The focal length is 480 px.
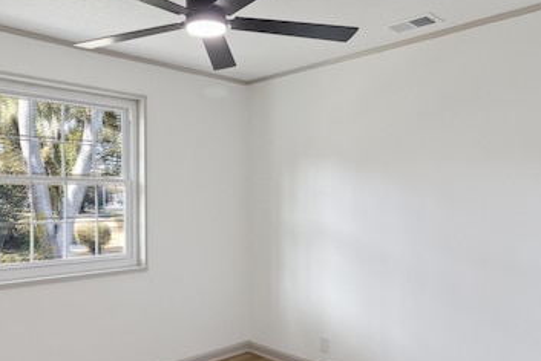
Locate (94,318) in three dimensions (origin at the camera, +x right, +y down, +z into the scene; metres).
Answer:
(-1.30, 1.02, 3.36)

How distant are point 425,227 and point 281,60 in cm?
169

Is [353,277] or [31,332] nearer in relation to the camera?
[31,332]

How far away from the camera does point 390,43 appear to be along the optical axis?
145 inches

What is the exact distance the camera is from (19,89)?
3.14 metres

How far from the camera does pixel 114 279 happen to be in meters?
3.51

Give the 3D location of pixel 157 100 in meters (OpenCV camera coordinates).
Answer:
(-0.93, -0.64, 3.91)

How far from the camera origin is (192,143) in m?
4.16

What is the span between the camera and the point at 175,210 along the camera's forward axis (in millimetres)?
4002

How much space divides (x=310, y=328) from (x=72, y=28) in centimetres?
293

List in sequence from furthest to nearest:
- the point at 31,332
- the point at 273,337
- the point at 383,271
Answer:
the point at 273,337
the point at 383,271
the point at 31,332

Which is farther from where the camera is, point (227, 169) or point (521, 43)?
point (227, 169)

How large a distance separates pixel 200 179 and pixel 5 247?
1.71 metres

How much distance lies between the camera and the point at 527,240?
305cm

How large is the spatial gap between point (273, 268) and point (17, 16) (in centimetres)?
283

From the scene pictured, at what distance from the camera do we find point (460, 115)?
337 centimetres

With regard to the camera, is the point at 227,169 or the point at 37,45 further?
the point at 227,169

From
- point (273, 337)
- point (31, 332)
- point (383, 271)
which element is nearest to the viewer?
point (31, 332)

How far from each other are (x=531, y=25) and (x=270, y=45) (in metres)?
1.57

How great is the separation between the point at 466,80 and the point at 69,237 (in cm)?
289

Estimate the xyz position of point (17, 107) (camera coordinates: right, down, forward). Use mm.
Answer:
(-1722, -496, 3164)

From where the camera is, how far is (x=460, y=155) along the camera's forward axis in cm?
336

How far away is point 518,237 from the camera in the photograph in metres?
3.08
